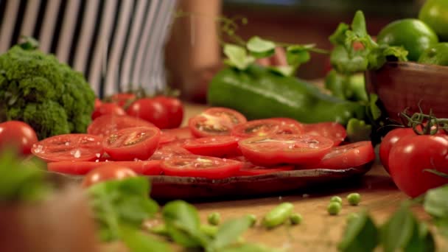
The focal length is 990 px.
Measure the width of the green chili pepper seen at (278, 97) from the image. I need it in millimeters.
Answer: around 37 mm
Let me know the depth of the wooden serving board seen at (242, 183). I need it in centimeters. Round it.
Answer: around 64 cm
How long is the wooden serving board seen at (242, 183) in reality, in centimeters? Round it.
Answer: around 20 cm
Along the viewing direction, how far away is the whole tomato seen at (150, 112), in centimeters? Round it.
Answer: around 88 cm
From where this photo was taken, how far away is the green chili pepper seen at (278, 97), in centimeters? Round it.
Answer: around 87 cm
